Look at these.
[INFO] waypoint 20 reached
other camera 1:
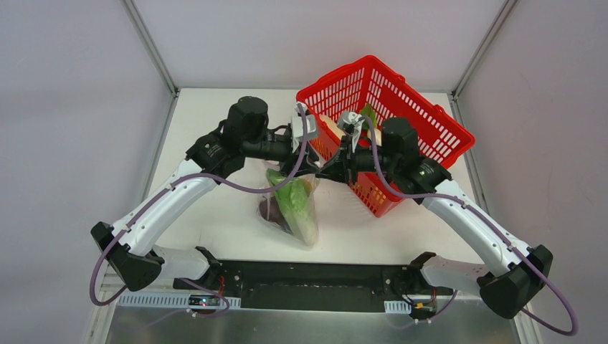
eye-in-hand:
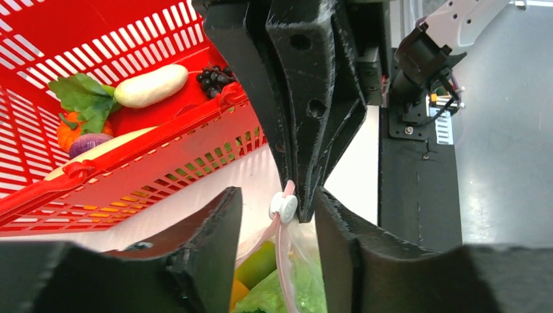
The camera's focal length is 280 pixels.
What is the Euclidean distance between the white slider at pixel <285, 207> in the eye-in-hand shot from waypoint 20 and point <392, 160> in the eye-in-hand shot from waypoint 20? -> ~15.8 inches
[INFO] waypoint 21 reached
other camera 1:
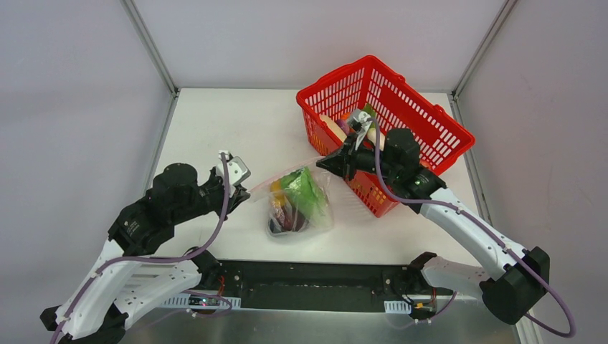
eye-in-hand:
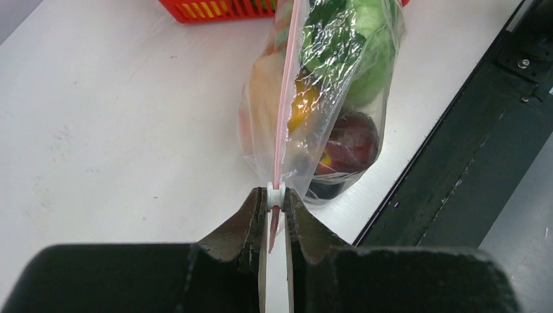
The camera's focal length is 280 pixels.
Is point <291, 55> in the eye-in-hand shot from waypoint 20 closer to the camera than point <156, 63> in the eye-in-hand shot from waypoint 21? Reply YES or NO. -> YES
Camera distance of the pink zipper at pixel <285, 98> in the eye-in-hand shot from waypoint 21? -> ~5.7 inches
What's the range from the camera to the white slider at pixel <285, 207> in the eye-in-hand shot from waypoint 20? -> ~6.0 inches
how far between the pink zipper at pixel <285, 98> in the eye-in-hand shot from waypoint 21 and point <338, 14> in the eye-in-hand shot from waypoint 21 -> ~2.6 inches
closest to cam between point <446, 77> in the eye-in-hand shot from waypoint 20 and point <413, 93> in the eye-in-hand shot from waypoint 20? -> point <446, 77> in the eye-in-hand shot from waypoint 20
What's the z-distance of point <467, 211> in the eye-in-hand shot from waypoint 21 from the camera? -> ~15.5 inches
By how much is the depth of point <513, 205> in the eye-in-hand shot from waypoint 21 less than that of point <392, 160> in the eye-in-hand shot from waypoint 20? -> 4.3 inches
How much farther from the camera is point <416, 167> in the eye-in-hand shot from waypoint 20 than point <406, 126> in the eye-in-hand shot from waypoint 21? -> 2.8 inches
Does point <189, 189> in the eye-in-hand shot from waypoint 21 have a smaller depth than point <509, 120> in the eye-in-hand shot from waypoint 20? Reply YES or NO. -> YES
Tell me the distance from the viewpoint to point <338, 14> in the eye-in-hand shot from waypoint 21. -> ~6.5 inches
